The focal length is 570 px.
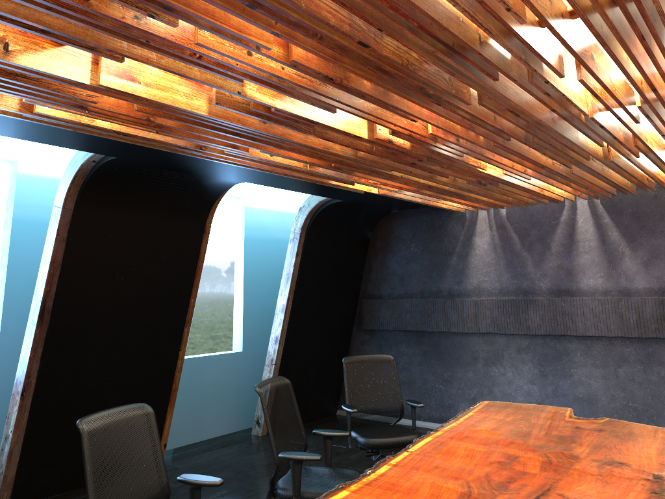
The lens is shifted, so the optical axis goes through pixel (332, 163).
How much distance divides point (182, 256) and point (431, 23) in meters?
4.66

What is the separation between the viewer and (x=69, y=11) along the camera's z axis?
2.17 metres

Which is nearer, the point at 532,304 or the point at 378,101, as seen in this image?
the point at 378,101

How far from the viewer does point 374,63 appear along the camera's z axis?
271cm

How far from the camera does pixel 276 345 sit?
768 cm

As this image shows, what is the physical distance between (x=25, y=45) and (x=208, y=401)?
6.14 m

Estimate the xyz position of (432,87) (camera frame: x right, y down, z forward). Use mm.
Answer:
(546, -420, 3120)

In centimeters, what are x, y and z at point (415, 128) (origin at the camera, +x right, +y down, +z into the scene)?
(58, -25, 393)

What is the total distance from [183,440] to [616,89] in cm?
657

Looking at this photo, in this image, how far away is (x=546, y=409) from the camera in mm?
5002

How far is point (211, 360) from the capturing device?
772 centimetres

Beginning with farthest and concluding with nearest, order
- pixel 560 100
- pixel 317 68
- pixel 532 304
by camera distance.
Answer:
pixel 532 304
pixel 560 100
pixel 317 68

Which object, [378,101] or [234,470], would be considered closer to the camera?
[378,101]

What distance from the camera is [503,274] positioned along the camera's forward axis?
7606mm

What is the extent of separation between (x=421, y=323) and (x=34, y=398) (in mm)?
5007

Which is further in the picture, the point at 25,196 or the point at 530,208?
the point at 530,208

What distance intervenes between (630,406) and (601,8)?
19.3 feet

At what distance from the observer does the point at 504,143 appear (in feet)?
14.0

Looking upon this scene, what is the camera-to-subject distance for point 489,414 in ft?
15.9

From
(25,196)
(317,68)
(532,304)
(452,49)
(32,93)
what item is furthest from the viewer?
(532,304)

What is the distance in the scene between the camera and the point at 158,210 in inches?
234

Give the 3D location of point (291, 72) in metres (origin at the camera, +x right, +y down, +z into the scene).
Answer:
(-0.21, -0.47, 2.95)

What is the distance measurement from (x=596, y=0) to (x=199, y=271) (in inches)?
210
